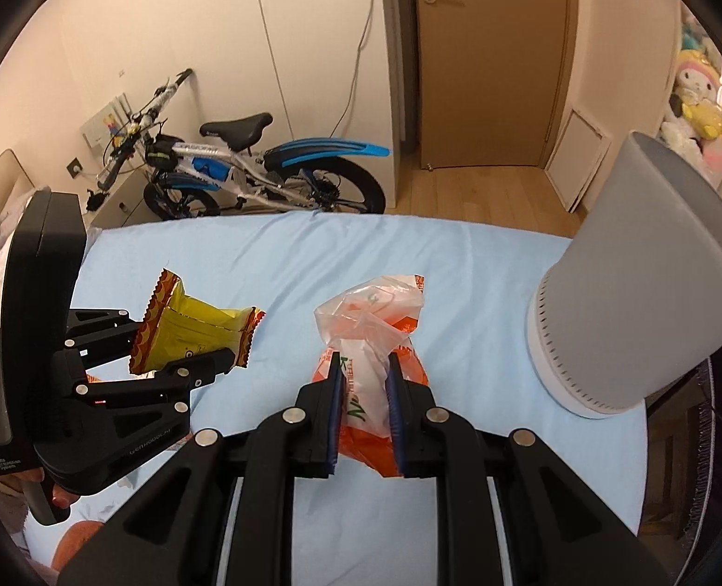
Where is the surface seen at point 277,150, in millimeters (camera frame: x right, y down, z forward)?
(-246, -418, 744)

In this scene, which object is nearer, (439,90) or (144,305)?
(144,305)

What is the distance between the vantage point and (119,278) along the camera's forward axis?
521mm

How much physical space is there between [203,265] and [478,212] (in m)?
1.134

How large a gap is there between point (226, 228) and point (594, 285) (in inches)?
24.52

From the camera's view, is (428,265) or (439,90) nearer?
(428,265)

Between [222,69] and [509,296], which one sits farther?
[222,69]

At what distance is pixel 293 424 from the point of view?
0.239 ft

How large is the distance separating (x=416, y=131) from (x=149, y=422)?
1.611 meters

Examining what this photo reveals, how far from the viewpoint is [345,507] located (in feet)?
0.846

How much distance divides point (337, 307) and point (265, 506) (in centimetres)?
10.2

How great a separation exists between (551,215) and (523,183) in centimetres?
26.3

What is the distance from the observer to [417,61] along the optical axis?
0.968 metres

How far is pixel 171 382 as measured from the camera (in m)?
0.119

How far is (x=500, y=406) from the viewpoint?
0.993ft

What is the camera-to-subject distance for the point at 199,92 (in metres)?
0.782

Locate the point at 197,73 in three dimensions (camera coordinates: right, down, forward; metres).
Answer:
(-0.623, -0.829, 0.708)

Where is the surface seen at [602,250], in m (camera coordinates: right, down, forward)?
(0.218, -0.038, 0.188)

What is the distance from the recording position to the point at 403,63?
1069mm

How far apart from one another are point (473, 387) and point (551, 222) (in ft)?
3.955

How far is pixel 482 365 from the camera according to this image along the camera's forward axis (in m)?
0.335

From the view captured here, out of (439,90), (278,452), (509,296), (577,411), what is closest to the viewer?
(278,452)

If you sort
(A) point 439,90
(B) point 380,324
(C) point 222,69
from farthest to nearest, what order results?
(A) point 439,90 > (C) point 222,69 > (B) point 380,324
